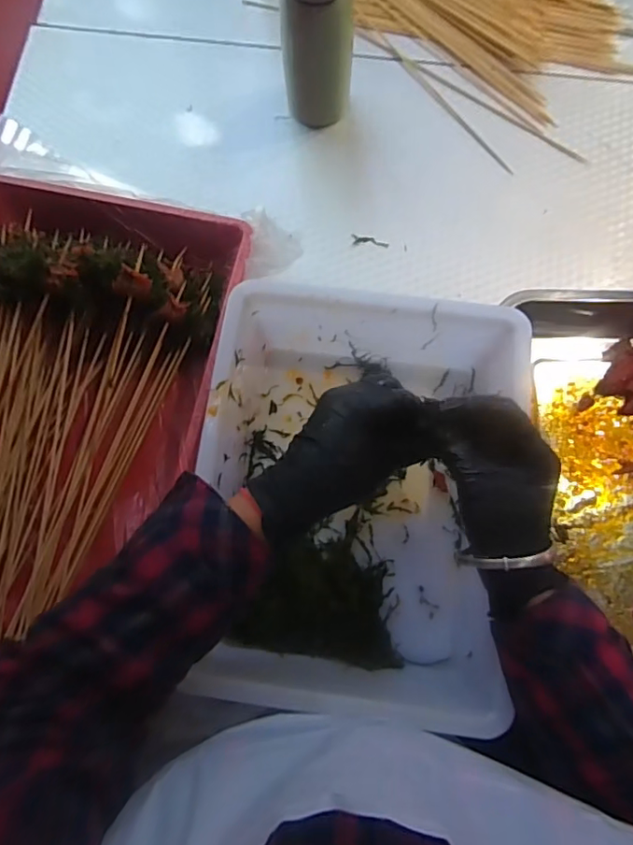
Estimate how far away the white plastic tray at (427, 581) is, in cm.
44.9
